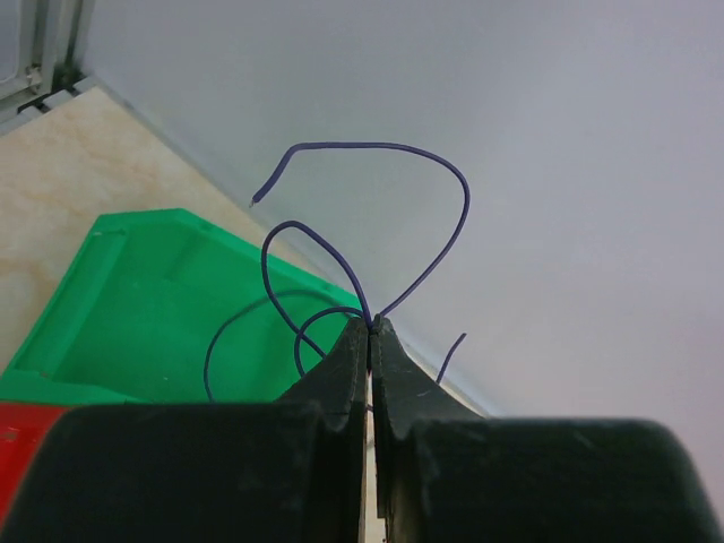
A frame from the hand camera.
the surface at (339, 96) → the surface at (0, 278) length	24 centimetres
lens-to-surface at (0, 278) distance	26 centimetres
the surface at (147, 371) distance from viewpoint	29 centimetres
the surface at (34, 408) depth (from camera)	21 centimetres
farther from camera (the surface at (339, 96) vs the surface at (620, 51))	The surface at (339, 96)
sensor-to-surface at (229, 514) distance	3 centimetres
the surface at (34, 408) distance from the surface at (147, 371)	9 centimetres
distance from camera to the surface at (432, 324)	43 centimetres
